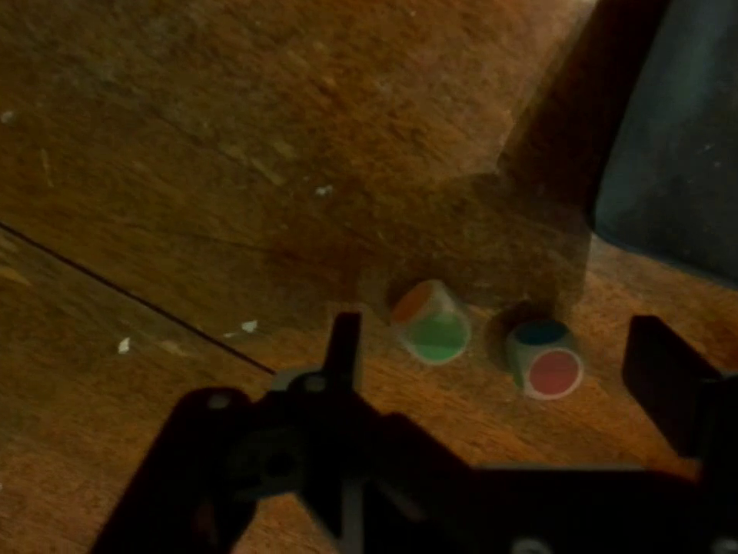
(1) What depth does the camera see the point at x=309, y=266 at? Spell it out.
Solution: seventeen centimetres
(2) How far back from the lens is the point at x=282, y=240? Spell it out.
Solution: seventeen centimetres
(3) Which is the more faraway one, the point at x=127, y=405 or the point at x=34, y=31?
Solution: the point at x=127, y=405
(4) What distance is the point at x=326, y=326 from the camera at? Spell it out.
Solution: eighteen centimetres
